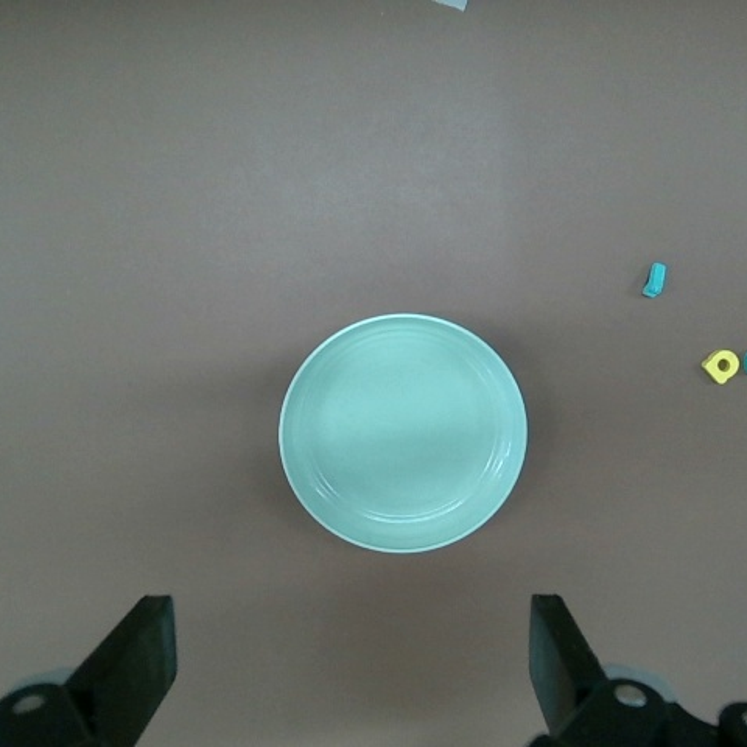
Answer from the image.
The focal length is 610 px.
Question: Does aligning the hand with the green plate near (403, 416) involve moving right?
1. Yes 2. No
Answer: 1

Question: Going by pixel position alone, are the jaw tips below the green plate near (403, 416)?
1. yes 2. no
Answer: 1

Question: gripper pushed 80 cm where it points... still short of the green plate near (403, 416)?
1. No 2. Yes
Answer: 1

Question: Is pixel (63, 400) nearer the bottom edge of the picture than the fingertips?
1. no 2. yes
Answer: 1

